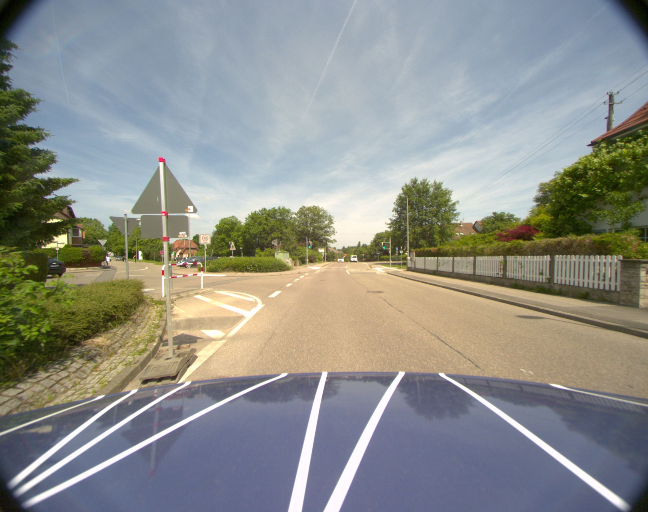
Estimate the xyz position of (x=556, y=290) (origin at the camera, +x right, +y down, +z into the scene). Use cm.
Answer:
(821, 112, 809)

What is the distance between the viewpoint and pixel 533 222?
1643cm

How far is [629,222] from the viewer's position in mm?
7488

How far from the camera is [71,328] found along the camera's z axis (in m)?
3.26

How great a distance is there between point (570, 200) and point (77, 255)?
3963 centimetres

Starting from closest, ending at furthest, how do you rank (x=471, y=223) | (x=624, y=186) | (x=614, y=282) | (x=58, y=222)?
(x=614, y=282) → (x=58, y=222) → (x=624, y=186) → (x=471, y=223)

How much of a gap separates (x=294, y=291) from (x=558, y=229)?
13.8 m

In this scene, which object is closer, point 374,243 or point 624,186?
point 624,186

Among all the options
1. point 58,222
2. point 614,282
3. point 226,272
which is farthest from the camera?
point 226,272

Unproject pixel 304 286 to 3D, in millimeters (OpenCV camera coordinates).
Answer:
(-1183, 1581, 12731)

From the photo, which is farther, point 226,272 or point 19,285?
point 226,272

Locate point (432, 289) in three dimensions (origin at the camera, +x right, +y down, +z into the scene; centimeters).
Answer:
(580, 167, 1231)

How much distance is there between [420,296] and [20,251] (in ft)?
46.8

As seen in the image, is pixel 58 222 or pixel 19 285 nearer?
pixel 19 285

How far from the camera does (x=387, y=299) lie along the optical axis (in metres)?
8.90

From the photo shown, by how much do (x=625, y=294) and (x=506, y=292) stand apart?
387 cm

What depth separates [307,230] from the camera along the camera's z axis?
63.6m

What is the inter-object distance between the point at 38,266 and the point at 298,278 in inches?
509

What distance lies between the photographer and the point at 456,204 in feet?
122

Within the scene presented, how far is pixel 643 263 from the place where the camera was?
6.63 m

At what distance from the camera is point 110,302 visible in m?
4.64

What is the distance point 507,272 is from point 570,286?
9.08ft

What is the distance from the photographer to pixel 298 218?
197 ft
